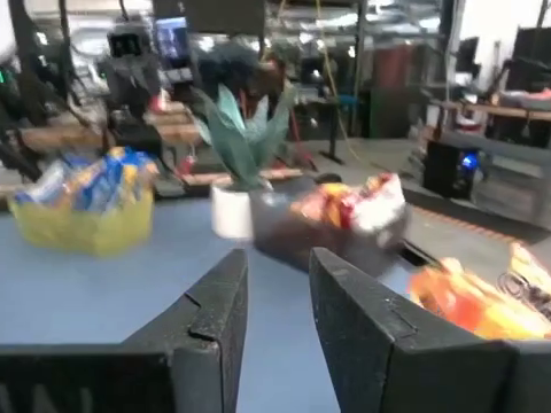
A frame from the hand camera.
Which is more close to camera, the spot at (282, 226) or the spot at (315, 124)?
The spot at (282, 226)

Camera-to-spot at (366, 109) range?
5.03 meters

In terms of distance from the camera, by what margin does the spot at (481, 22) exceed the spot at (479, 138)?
0.60 meters

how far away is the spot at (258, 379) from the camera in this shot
0.31 meters

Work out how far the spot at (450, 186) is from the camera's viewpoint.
3.50 meters

